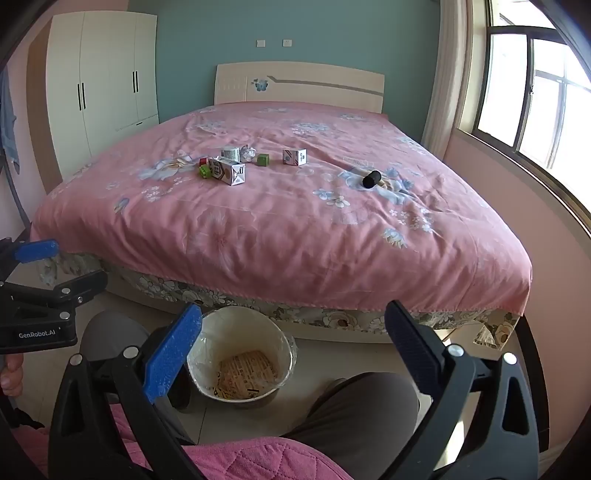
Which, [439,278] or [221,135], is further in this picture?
[221,135]

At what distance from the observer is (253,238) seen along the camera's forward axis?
0.41 metres

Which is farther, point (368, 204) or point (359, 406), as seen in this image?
point (368, 204)

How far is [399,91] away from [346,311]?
2.41 m

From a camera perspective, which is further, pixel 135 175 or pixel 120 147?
pixel 120 147

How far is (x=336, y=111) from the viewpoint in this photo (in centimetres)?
172.0

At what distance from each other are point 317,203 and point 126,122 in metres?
2.58

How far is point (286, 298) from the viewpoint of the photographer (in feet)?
1.46

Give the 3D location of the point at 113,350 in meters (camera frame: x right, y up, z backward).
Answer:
(-0.296, -0.179, -0.251)

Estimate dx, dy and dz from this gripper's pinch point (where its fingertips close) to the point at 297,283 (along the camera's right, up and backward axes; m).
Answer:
(0.007, -0.040, -0.289)

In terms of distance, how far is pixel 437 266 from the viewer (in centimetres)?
38.4

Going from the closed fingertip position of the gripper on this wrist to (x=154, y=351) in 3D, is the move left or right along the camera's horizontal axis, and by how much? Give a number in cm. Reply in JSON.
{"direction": "left", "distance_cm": 5.5}

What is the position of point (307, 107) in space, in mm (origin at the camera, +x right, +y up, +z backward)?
(126, 1225, -1805)

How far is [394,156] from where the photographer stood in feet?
2.65

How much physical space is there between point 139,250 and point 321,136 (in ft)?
2.80

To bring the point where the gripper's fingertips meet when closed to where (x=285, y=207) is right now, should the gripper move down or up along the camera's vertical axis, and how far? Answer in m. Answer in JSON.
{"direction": "up", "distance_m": 0.104}

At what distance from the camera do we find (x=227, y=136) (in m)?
0.87

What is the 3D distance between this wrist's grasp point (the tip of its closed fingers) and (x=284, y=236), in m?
0.29

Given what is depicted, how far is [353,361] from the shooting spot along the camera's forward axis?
2.366 ft

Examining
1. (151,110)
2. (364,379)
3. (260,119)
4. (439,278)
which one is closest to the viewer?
(364,379)

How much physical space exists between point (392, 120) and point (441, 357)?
2.59 meters

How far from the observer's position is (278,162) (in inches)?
25.67

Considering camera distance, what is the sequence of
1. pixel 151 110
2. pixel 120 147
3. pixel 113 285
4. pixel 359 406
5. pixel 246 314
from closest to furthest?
pixel 359 406 < pixel 246 314 < pixel 113 285 < pixel 120 147 < pixel 151 110

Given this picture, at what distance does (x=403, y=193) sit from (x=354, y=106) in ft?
6.33

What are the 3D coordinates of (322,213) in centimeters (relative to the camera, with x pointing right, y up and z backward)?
(5.6, 5.5, -43.5)

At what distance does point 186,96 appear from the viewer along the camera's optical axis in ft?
6.86

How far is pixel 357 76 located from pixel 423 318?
2.31 metres
